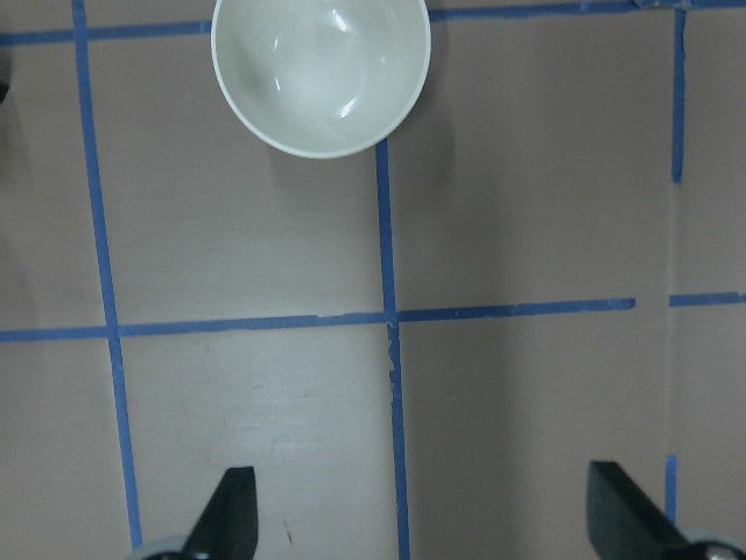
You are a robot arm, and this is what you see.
Find the distance between the bowl seen at x=322, y=76 and the camera. Roughly is fine. Tell me briefly.
44 cm, roughly.
To aim at the bowl seen at x=322, y=76, where should the TCP go, across and up or down? Roughly is fine. Answer in a sentence.
That's 6 cm to the left and 19 cm up.
